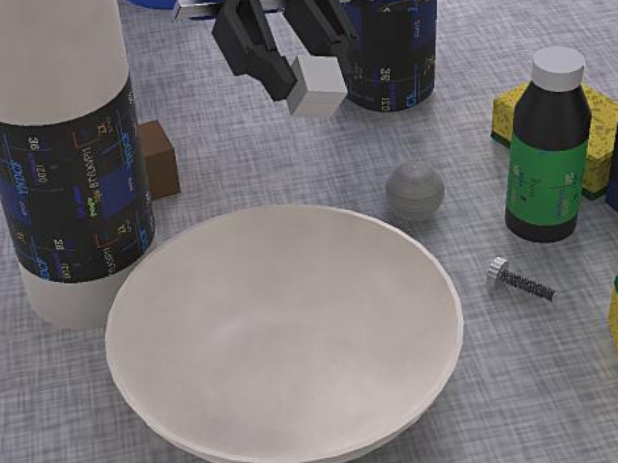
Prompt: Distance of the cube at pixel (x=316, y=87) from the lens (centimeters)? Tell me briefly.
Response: Close to 65.2cm.

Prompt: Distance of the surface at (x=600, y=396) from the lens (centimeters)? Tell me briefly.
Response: Close to 62.3cm.

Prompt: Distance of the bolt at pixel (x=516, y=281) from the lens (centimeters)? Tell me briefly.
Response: Close to 67.9cm.

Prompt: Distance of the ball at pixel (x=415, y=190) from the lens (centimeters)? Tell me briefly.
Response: Close to 71.6cm.

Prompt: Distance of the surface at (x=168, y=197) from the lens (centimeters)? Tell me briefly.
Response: Close to 77.4cm.

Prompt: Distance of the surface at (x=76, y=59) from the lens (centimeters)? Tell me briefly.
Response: Close to 56.1cm.

